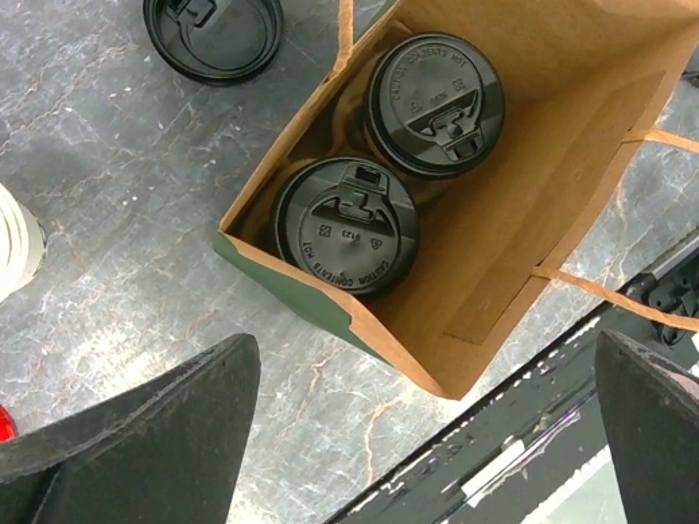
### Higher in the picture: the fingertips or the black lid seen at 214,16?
the black lid seen at 214,16

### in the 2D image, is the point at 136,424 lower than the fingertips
yes

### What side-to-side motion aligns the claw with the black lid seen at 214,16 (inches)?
6 left

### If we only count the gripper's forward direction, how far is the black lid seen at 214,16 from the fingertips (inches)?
13

